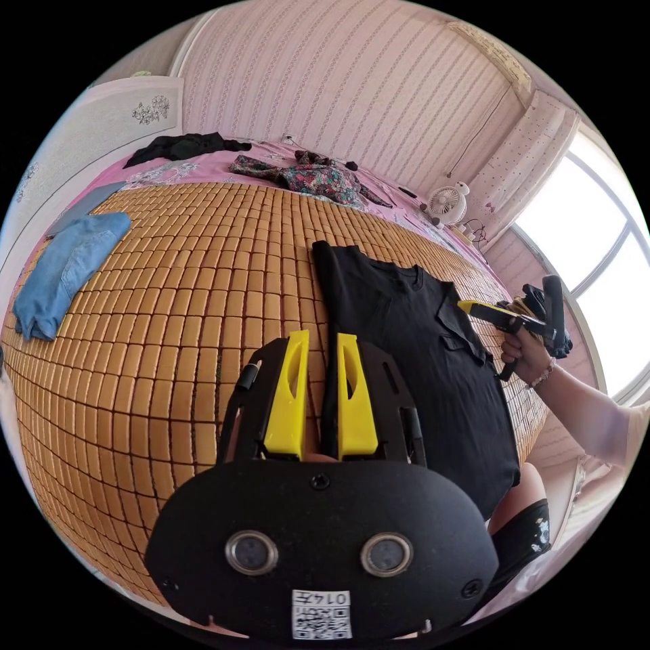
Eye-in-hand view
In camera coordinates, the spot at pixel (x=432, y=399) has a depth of two hundred fifty-nine millimetres.
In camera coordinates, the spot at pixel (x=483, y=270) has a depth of eight hundred seventy-four millimetres.
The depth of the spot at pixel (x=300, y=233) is three hundred sixty-two millimetres.
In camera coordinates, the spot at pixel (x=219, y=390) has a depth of one hundred seventy millimetres.
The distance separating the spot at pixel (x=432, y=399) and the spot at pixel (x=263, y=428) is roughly two hundred seventy-eight millimetres.
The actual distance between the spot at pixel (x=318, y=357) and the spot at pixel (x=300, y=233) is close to two hundred sixty-nine millimetres.
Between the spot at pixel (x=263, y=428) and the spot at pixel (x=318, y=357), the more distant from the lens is the spot at pixel (x=318, y=357).
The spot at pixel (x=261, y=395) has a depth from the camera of seventy-seven millimetres.
